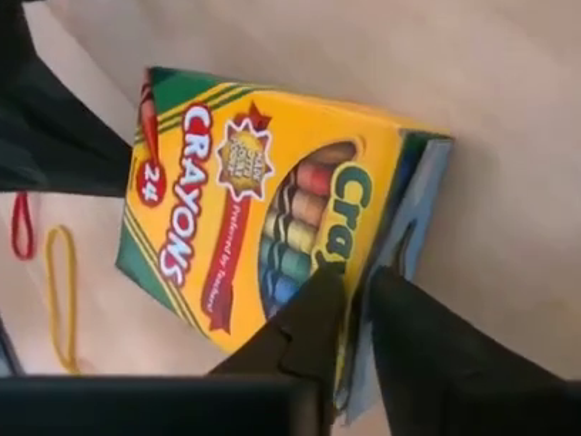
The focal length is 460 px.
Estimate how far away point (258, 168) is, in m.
0.12
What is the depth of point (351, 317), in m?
0.10
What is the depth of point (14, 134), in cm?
14.4
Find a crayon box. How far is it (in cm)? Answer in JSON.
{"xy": [275, 173], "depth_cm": 11.2}
